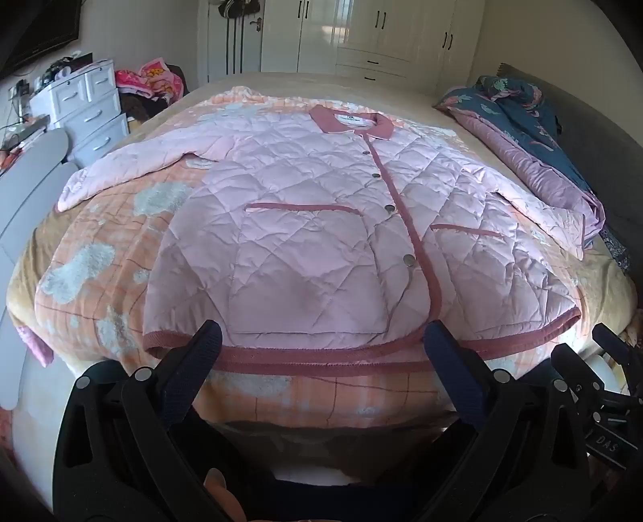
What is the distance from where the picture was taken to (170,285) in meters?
0.203

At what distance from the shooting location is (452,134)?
2.549ft

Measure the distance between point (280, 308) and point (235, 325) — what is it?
0.043 m

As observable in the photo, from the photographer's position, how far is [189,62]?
2069 millimetres

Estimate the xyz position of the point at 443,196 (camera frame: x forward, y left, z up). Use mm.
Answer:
(385, -211, 102)

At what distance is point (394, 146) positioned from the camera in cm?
51.9

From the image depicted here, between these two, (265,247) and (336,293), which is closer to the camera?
(336,293)

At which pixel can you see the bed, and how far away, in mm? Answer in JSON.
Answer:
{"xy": [402, 96], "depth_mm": 1243}

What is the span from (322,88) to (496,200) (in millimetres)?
997

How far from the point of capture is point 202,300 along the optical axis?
0.672ft

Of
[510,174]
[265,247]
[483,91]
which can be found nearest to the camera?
[265,247]

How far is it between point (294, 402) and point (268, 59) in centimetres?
289.0

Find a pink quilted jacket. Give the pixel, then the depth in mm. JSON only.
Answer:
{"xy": [321, 209], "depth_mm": 309}

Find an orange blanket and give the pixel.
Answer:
(100, 240)

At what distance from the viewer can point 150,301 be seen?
0.187m

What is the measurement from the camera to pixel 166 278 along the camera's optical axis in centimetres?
20.6

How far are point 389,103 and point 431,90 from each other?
1.975 metres

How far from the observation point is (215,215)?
0.905ft

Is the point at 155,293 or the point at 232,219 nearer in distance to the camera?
the point at 155,293

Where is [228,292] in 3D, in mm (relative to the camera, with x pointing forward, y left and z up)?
(217, 87, -35)
